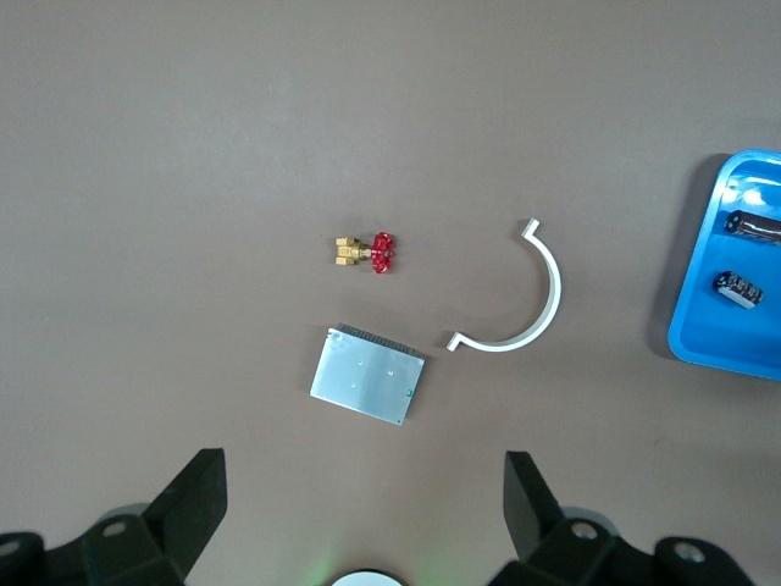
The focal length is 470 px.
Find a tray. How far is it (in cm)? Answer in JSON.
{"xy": [716, 335], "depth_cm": 61.4}
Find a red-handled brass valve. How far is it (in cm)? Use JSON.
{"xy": [350, 250], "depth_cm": 60.5}
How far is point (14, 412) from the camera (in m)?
0.711
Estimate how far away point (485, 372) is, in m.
0.648
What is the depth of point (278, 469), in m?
0.699
